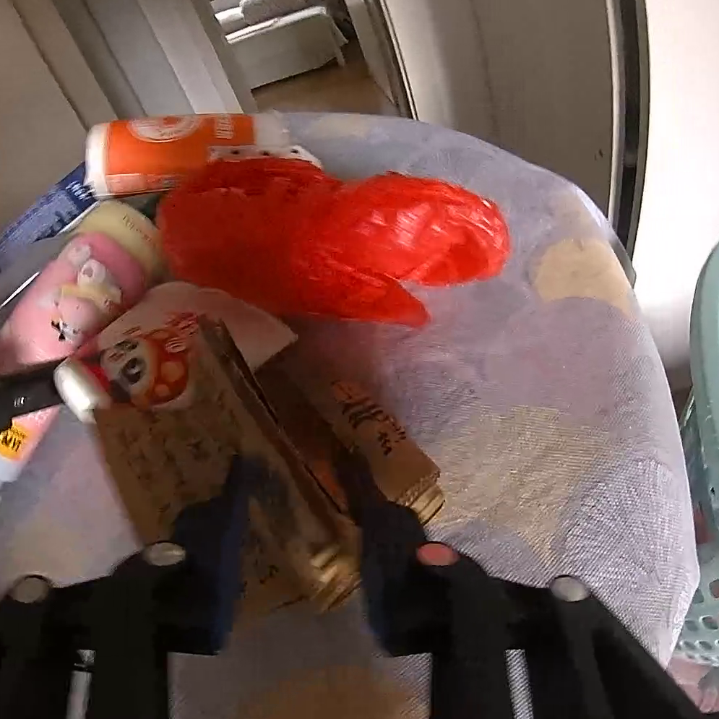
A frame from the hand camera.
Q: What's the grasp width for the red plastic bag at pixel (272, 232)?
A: 48 mm.
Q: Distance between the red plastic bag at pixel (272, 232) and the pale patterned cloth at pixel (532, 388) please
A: 105 mm.
